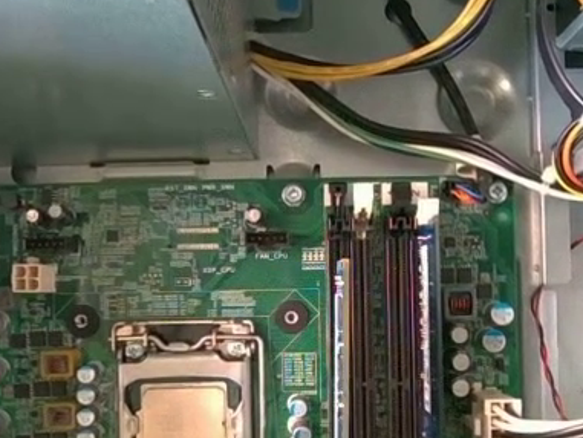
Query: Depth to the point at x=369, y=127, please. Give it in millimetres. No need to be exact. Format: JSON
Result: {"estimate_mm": 216}
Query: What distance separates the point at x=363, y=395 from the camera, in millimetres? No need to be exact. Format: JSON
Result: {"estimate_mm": 206}
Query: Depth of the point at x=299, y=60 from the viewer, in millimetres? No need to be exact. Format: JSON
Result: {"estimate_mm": 208}
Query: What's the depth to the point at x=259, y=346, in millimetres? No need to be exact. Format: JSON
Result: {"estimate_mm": 212}
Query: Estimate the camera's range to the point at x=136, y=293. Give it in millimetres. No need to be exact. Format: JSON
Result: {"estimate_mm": 219}
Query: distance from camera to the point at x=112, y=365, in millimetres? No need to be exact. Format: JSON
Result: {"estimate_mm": 214}
